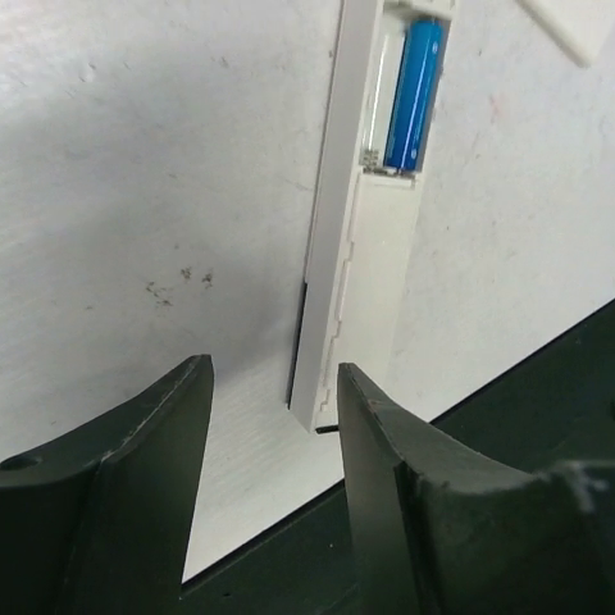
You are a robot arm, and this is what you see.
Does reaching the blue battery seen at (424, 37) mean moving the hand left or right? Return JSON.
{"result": "right"}
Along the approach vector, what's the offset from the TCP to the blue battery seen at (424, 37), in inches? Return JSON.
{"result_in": 3}
